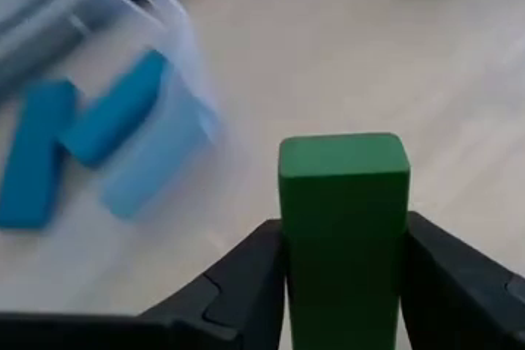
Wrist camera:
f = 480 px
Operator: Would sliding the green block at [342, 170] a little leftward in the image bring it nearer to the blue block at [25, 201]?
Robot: Yes.
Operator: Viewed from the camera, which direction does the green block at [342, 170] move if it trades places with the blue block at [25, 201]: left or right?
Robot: Left.
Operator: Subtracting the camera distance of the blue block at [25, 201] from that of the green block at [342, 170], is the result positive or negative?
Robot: Negative.
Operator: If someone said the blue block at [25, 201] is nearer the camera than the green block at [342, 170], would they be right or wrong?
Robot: Wrong.
